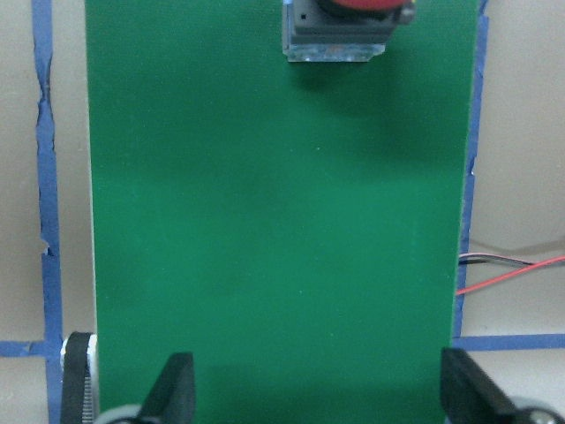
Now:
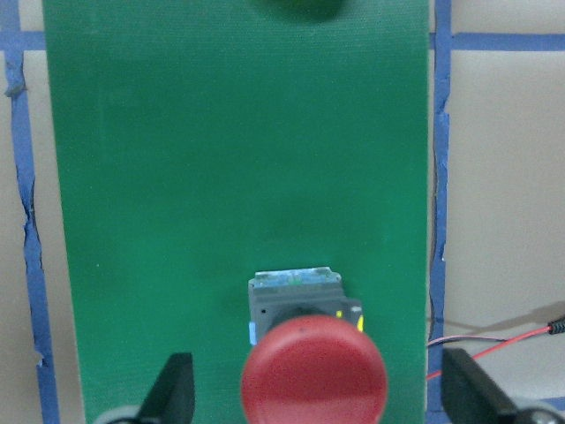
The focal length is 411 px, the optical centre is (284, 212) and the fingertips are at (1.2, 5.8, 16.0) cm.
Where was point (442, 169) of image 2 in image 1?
[478, 76]
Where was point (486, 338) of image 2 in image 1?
[512, 260]
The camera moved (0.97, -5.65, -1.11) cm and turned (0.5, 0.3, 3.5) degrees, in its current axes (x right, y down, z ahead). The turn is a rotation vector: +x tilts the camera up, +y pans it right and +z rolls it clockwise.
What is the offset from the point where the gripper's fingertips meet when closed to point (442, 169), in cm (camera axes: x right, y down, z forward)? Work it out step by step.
Match in image 1: (478, 76)
Lens distortion: small
Without the rotation = (478, 76) rotated by (-0.5, -0.3, -3.5) degrees = (466, 69)
Parallax in y = 69 - 169 = -100 px
Pixels from centre = 69 - 212 = -143 px
Depth = (focal length * move down - pixels from centre * move ahead) / parallax = (411 * (-5.65) - (-143) * (-1.11)) / (-100) = (-2322.15 - 158.73) / (-100) = -2480.88 / (-100) = 24.8 cm
Right of the camera = (x - centre x) * depth / focal length = (442 - 284) * 24.8 / 411 = 9.5 cm
Down from the camera = (y - centre y) * depth / focal length = (169 - 212) * 24.8 / 411 = -2.6 cm
Offset = (right, down, depth) - fingertips = (9.5, -2.6, 24.8) - (1.2, 5.8, 16.0) = (8.3, -8.4, 8.8) cm
Between the fingers? no
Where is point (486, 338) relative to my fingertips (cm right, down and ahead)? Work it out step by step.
Match in image 1: (512, 260)
Lens distortion: small
Without the rotation = (512, 260) rotated by (-0.5, -0.3, -3.5) degrees = (512, 250)
Parallax in y = 250 - 338 = -88 px
Pixels from centre = 250 - 212 = 38 px
Depth = (focal length * move down - pixels from centre * move ahead) / parallax = (411 * (-5.65) - 38 * (-1.11)) / (-88) = (-2322.15 - (-42.18)) / (-88) = -2279.97 / (-88) = 25.9 cm
Right of the camera = (x - centre x) * depth / focal length = (486 - 284) * 25.9 / 411 = 12.7 cm
Down from the camera = (y - centre y) * depth / focal length = (338 - 212) * 25.9 / 411 = 7.9 cm
Offset = (right, down, depth) - fingertips = (12.7, 7.9, 25.9) - (1.2, 5.8, 16.0) = (11.5, 2.1, 9.9) cm
Between the fingers? no
